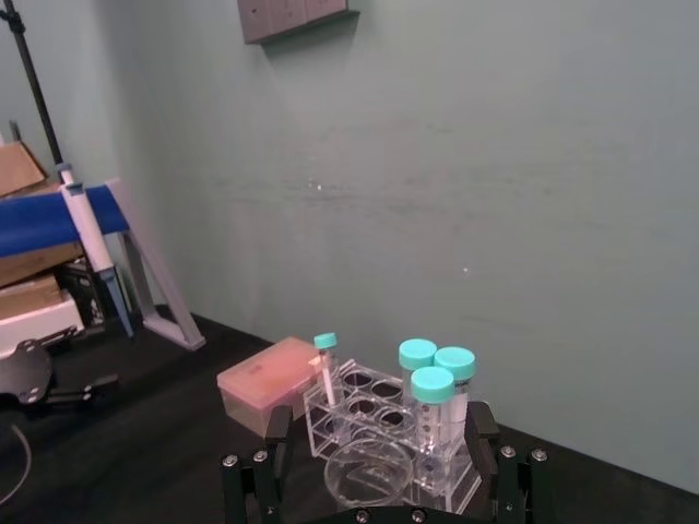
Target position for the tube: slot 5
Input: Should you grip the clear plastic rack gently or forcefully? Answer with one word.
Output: Gently
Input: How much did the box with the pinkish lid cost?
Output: I can't tell the price of the box from the photo.
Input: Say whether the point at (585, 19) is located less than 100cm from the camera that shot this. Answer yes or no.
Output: Yes.
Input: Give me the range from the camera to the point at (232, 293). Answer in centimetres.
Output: 122
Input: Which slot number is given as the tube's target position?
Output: The tube's target position is slot 5.
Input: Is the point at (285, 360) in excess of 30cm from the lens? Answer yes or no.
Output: Yes.
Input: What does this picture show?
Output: The picture shows a black work surface against a grey wall, with a clear rack holding capped tubes, a clear round dish and a box with a pinkish lid in front of your gripper, and a pipette hanging on a stand to the left.
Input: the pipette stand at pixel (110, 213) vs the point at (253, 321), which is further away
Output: point at (253, 321)
